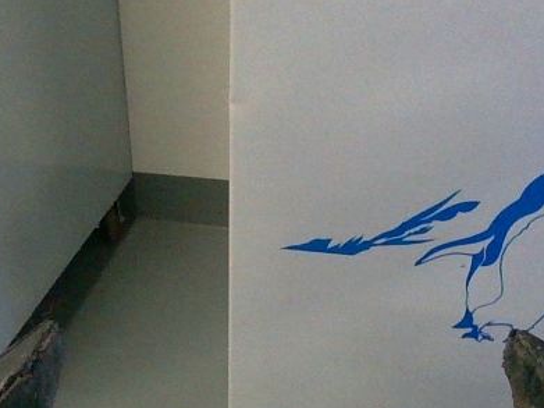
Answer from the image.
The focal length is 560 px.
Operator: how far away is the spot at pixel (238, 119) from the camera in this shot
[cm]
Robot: 32.3
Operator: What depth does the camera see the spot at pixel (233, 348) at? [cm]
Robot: 41.6
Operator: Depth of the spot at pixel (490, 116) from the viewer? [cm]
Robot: 31.0
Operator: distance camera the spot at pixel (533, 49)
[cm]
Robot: 29.1
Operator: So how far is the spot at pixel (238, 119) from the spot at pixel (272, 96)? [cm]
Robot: 2.3
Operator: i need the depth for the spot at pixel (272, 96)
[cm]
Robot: 31.7
